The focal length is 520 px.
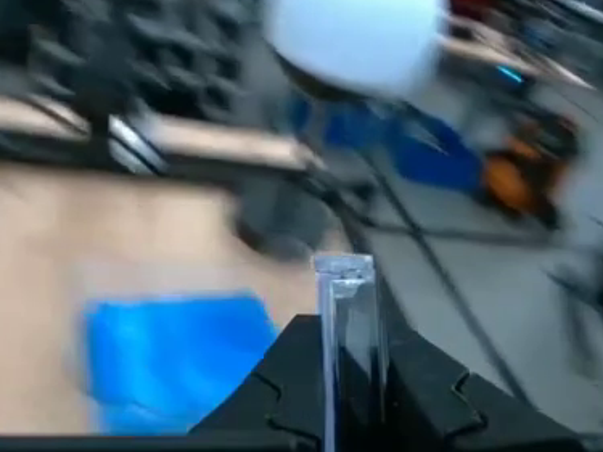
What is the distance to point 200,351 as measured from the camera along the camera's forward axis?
0.49 metres

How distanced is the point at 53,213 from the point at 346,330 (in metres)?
0.63

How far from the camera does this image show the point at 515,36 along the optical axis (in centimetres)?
316.4

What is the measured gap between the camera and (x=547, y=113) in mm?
2882

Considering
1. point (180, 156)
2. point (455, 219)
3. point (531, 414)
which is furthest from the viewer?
point (455, 219)

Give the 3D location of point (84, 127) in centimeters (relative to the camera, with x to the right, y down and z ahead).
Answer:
(-29.8, -13.4, 71.6)

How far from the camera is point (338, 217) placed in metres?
0.81

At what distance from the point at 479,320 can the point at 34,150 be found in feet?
6.43

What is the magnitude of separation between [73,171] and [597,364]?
231.0cm

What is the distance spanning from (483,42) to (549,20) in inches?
46.87

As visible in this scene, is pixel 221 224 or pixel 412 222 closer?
pixel 221 224

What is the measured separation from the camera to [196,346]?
0.49 meters

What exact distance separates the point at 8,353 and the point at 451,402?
50.8 cm

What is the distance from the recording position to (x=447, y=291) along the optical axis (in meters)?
2.30

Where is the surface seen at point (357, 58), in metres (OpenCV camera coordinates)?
(0.060, -0.179, 0.568)

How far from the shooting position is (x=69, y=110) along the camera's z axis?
71.5 centimetres

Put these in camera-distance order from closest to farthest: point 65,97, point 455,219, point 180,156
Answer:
1. point 65,97
2. point 180,156
3. point 455,219

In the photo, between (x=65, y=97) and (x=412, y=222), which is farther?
(x=412, y=222)

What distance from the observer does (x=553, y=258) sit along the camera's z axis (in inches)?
113.05

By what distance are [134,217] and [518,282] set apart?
2.29 meters

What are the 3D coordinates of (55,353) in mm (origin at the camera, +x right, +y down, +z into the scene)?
(-234, 121, 489)

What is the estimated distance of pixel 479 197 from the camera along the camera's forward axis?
308.2 centimetres
